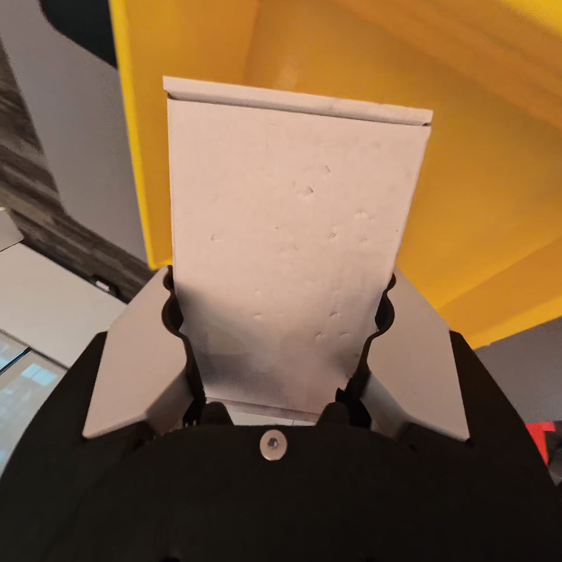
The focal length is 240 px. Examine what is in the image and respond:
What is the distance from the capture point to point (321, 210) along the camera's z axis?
10.1 centimetres

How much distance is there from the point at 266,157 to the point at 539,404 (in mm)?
435

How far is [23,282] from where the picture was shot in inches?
88.01

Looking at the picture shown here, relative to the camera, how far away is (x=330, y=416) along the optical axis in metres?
0.058

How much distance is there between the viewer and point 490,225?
18.6cm

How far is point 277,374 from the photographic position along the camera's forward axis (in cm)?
13.0

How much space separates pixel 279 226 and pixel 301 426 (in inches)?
3.01

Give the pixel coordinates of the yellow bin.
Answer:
(426, 152)

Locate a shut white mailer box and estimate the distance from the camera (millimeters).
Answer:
[291,237], 105 millimeters

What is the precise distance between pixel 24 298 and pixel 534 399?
3267 millimetres

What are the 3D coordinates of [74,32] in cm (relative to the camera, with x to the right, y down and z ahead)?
(-17.7, -21.3, 20.2)

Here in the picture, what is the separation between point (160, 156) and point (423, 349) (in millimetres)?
175

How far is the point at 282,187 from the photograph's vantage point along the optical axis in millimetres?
99

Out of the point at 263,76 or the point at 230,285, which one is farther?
the point at 263,76

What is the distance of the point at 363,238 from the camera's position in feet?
0.342

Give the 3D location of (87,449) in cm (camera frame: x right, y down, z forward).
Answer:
(-4.4, 3.8, 5.3)

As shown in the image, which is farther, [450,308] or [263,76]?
[450,308]

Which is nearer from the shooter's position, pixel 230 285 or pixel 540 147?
pixel 230 285

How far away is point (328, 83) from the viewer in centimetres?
16.4
